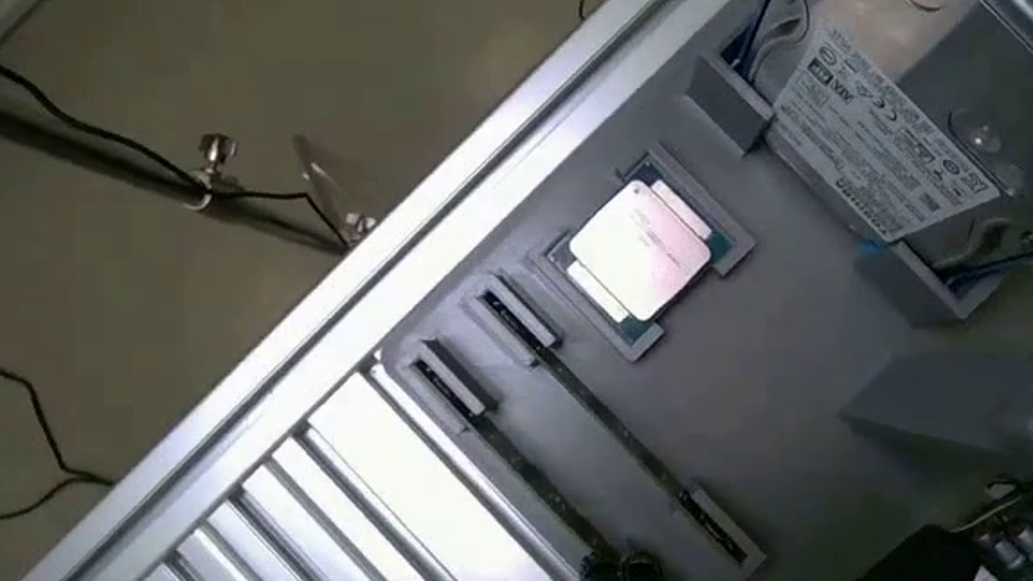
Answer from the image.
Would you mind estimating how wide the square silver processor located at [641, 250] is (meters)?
About 0.042 m.
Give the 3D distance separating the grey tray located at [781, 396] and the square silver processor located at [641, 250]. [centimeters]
About 7.7 cm.
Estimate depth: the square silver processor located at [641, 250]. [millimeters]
About 260 mm.
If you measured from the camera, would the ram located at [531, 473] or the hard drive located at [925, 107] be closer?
The hard drive.
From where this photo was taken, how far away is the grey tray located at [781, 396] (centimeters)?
About 27.0 cm.
